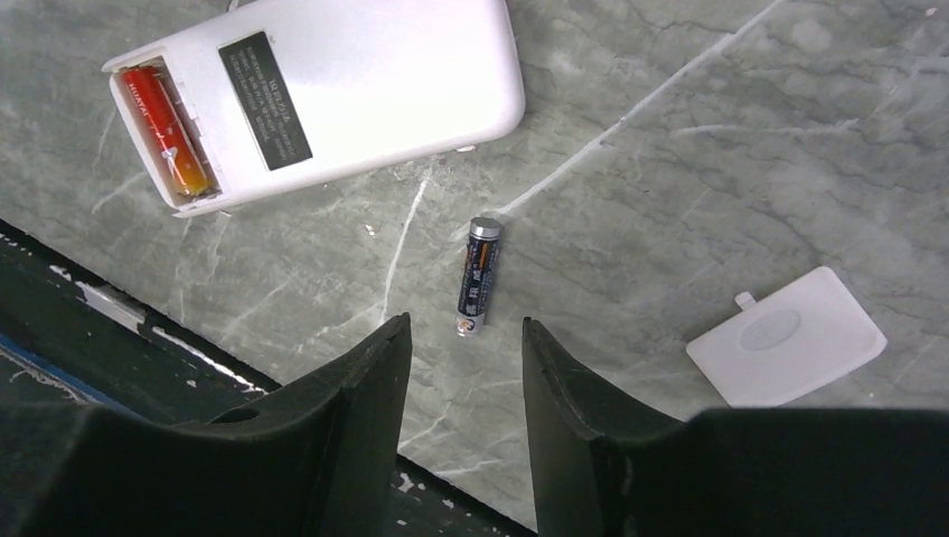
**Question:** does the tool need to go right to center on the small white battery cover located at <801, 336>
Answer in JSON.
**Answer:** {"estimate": true}

